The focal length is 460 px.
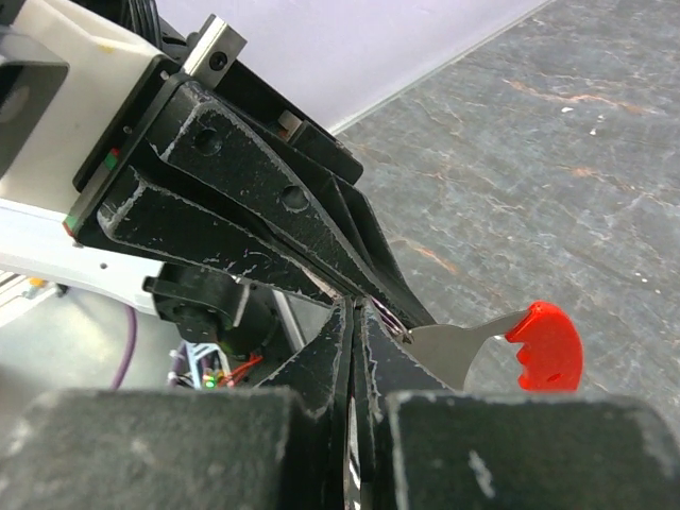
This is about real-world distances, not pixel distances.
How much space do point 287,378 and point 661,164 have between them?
0.49 m

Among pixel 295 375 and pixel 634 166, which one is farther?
pixel 634 166

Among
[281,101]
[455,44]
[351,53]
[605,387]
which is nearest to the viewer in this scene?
[281,101]

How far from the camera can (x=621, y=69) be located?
1.679ft

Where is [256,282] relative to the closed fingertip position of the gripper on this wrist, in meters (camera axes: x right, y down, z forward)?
(-0.033, -0.008, 0.010)

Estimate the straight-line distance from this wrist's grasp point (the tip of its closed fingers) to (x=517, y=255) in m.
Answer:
0.33

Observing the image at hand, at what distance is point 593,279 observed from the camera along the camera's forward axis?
39.5cm

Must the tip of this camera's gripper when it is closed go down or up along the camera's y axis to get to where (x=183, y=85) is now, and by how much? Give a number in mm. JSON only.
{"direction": "up", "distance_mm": 64}

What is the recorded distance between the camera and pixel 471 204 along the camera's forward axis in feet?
1.61

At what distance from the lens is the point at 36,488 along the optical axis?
0.100 ft

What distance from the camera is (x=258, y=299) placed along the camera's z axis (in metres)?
0.50

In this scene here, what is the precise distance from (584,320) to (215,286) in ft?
1.02

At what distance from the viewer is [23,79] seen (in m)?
0.10

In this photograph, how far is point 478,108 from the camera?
56.4cm

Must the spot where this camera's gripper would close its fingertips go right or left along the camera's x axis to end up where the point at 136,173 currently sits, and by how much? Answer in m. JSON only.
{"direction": "left", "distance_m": 0.061}

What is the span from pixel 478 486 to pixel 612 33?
677 mm

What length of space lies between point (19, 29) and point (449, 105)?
54.5cm

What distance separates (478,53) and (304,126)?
1.786 ft

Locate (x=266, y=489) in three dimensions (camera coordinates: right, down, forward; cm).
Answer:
(-0.5, 1.6, 3.1)

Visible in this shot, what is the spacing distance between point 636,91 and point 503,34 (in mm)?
211

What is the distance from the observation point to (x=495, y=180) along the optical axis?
19.47 inches

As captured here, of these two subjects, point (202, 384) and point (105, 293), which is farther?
point (202, 384)

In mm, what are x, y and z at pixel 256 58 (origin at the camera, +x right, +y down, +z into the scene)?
(-110, -261, 616)

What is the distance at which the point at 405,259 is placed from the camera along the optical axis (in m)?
0.48

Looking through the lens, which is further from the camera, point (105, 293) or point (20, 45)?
point (105, 293)

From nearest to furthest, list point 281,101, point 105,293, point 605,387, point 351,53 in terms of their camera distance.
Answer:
point 281,101 < point 605,387 < point 105,293 < point 351,53

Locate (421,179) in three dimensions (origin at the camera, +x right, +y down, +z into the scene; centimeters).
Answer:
(9.6, -8.9, 53.5)
